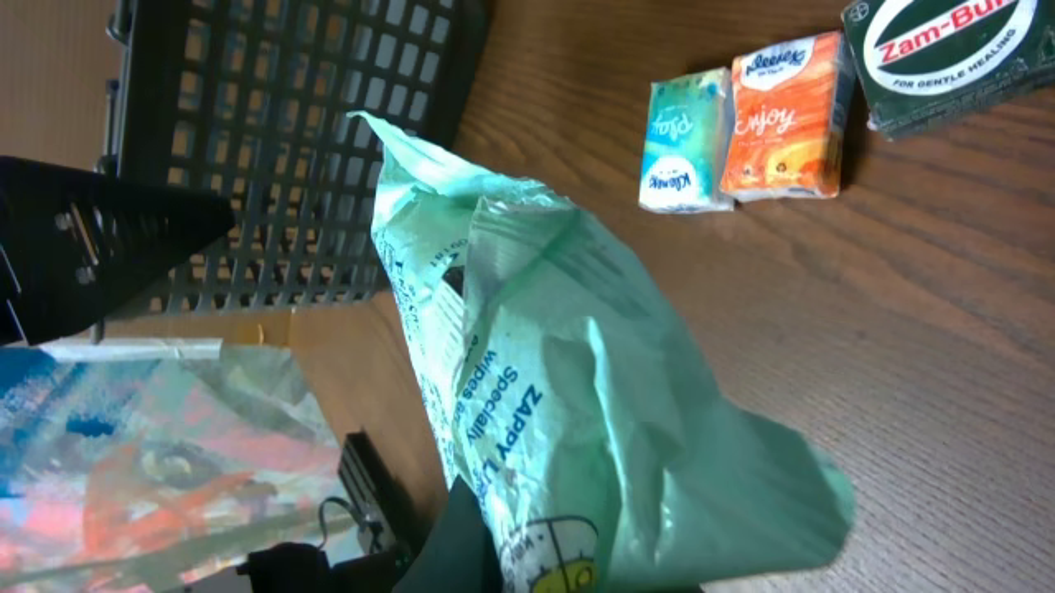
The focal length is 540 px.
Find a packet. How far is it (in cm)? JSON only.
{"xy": [793, 79], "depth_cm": 24.9}
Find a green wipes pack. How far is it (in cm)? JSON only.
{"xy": [650, 491], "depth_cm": 6.7}
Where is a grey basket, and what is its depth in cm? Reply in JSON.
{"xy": [251, 71], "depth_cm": 39.9}
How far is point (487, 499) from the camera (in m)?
0.07
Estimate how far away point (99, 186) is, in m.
0.20
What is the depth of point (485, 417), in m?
0.07
